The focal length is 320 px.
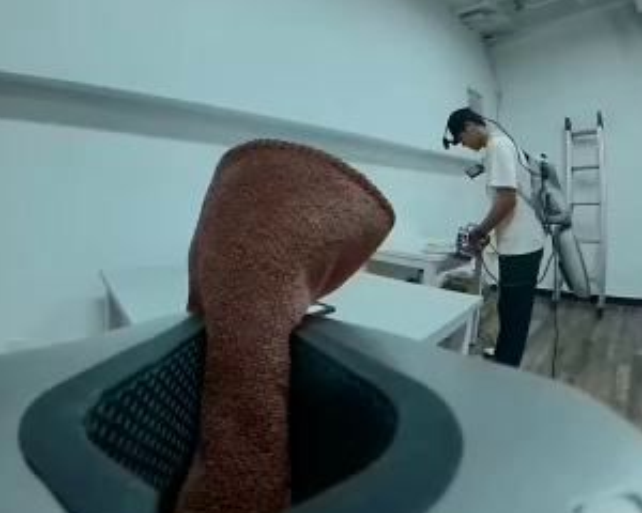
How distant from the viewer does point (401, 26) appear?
2.069 meters

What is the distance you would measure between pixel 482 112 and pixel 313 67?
7.712 ft

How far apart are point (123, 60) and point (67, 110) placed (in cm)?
31.0

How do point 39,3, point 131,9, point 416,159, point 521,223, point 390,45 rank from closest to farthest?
point 39,3 < point 131,9 < point 521,223 < point 390,45 < point 416,159

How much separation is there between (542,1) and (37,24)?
3.976 metres

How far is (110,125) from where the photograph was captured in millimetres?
1068

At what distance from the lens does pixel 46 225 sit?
3.210 feet

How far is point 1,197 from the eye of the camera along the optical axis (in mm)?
840

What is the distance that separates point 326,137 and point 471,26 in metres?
2.603

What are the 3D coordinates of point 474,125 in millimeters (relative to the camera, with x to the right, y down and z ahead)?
(881, -682, 1668)

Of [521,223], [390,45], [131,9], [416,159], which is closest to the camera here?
[131,9]

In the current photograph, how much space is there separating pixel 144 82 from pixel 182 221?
0.637 m

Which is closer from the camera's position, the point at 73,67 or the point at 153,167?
the point at 73,67

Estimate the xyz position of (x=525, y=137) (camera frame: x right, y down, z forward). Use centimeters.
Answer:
(231.4, -116.5, 323.6)

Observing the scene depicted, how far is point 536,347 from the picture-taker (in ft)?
7.739

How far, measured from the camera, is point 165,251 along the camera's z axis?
52.41 inches

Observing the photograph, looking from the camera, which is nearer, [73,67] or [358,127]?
[73,67]

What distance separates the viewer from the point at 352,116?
1.804 meters

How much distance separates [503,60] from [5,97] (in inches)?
175.94

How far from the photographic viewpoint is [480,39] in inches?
121.26

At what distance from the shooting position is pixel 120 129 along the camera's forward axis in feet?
3.619

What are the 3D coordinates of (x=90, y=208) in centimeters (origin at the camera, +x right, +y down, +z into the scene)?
(-91.1, -14.8, 108.5)
